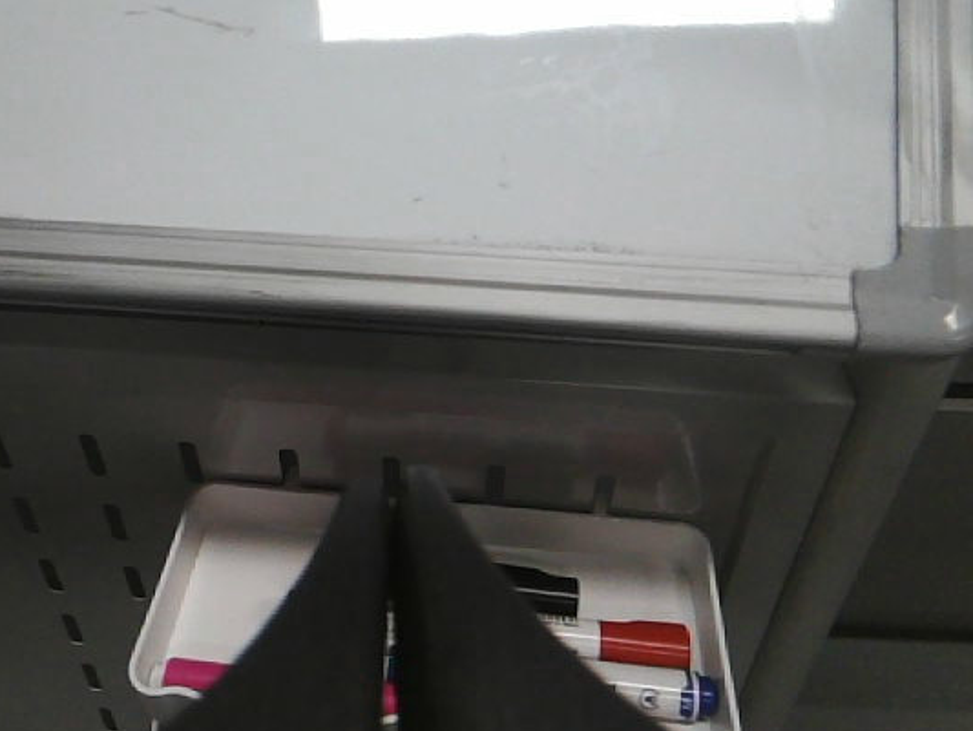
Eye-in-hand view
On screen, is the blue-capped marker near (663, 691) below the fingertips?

Yes.

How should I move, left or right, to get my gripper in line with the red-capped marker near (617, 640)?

Right.

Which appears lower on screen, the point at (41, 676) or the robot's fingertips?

The point at (41, 676).

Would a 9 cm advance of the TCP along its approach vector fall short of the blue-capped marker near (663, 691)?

Yes.

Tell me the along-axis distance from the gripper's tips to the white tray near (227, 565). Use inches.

About 7.5 in.

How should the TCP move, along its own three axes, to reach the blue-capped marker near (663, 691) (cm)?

Right by 9.2 cm, down by 16.1 cm, forward by 13.9 cm.

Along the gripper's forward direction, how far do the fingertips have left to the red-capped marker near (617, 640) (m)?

About 0.155 m.

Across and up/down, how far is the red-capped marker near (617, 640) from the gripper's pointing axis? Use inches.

Right by 3.1 in, down by 6.0 in.

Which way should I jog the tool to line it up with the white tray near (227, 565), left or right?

Left.

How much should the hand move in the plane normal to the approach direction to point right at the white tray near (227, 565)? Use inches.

Left by 2.5 in, down by 5.8 in.

